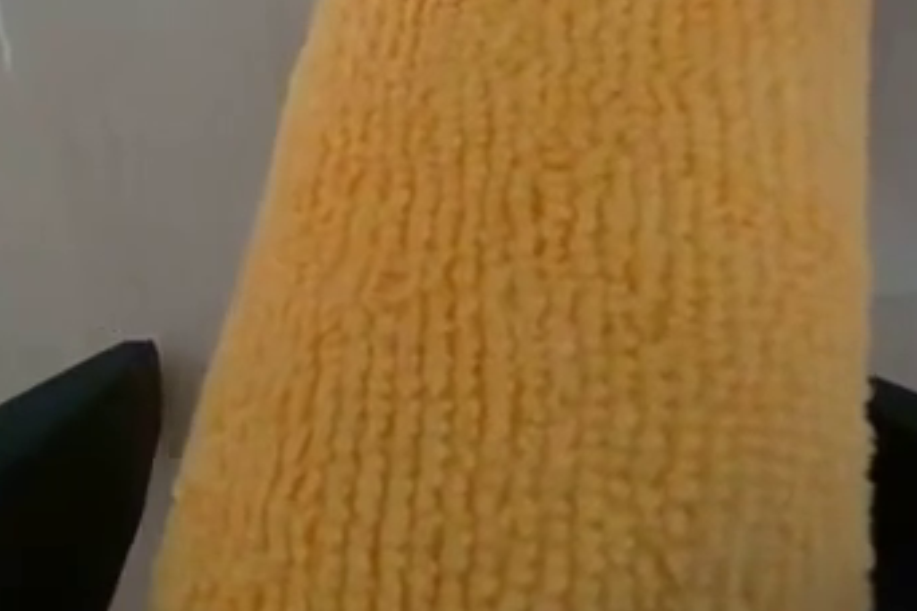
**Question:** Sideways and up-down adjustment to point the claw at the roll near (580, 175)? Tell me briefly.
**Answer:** Just 0.3 in right and 1.4 in up.

